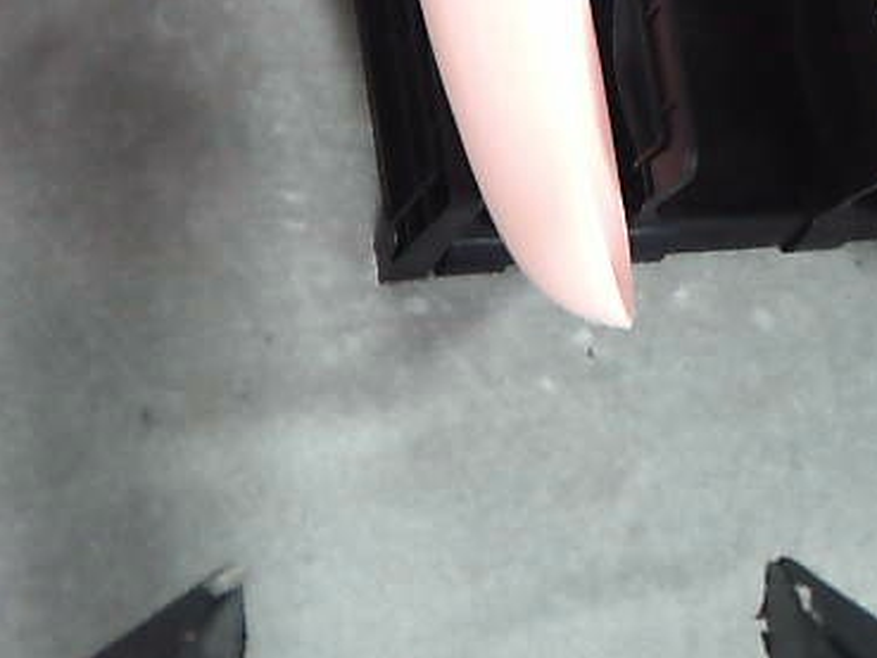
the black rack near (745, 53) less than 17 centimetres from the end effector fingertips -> no
